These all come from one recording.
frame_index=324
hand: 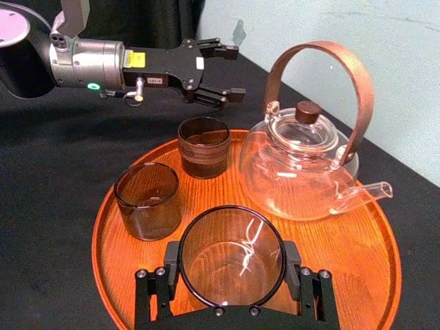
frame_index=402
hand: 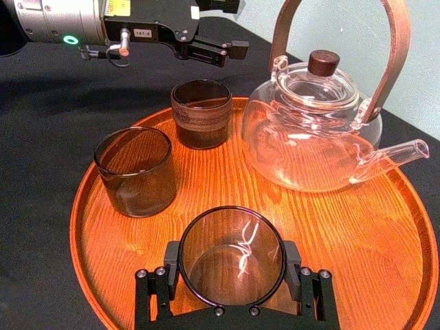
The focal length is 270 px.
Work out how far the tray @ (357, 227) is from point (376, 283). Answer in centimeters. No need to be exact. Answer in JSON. {"estimate_cm": 5}
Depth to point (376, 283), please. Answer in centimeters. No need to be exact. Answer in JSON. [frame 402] {"estimate_cm": 21}
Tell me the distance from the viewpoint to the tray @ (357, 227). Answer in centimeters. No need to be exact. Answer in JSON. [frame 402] {"estimate_cm": 25}
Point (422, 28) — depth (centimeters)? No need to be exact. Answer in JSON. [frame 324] {"estimate_cm": 35}
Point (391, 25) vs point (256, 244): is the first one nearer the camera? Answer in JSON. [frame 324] {"estimate": false}
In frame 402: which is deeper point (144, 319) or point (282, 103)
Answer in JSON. {"estimate": "point (282, 103)"}
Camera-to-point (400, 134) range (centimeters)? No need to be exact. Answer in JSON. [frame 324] {"estimate_cm": 42}
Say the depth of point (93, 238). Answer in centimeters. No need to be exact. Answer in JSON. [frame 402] {"estimate_cm": 24}
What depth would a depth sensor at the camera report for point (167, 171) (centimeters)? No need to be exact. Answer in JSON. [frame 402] {"estimate_cm": 24}
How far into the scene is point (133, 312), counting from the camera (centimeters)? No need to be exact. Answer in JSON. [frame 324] {"estimate_cm": 24}
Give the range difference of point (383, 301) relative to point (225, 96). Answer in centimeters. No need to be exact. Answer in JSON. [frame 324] {"estimate_cm": -8}
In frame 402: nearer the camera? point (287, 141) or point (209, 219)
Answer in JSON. {"estimate": "point (209, 219)"}
